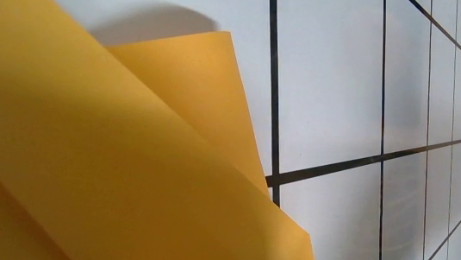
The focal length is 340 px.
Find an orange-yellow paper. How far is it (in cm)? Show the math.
Position in the image: (158, 219)
Edge pixels: (69, 257), (190, 126)
Span in pixels = sqrt((190 - 69)^2 + (257 - 126)^2) = 178 px
Actual span ≈ 3.6 cm
Distance = focal length * actual span / span in pixels = 340 * 3.6 / 178 = 6.9 cm
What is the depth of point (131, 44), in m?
0.07
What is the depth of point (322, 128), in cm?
14.0
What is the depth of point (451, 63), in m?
0.33
